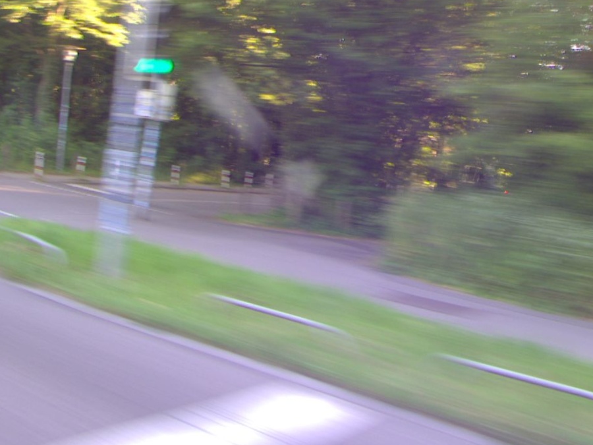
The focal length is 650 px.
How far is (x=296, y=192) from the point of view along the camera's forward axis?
57.0 ft

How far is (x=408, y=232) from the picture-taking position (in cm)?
1084

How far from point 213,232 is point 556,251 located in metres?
7.67

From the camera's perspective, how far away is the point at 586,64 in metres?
10.8

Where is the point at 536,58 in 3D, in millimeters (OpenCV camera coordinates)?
(3764, -2468, 9713)

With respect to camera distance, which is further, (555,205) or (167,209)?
(167,209)

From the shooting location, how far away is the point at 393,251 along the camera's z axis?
1139cm

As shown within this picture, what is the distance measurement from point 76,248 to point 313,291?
327cm

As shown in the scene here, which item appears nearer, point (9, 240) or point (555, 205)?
point (9, 240)

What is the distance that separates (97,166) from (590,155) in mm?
21771

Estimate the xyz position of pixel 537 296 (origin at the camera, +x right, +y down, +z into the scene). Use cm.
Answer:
(336, 100, 880)

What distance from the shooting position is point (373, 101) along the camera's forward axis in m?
16.4

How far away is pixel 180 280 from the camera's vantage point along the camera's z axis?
789cm

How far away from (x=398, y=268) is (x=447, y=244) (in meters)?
1.22

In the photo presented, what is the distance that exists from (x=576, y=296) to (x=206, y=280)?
16.2 feet

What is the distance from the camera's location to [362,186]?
16.8 meters

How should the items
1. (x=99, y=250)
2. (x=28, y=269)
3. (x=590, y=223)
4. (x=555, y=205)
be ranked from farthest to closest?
(x=555, y=205) > (x=99, y=250) > (x=590, y=223) > (x=28, y=269)

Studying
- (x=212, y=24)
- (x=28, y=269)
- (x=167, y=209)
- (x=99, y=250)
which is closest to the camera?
(x=28, y=269)

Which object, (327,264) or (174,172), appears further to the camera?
(174,172)

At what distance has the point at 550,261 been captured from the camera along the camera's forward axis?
881cm

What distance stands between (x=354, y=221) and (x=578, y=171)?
28.2 feet

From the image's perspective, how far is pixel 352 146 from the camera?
641 inches

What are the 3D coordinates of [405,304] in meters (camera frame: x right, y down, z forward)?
(1.42, 1.01, 8.35)
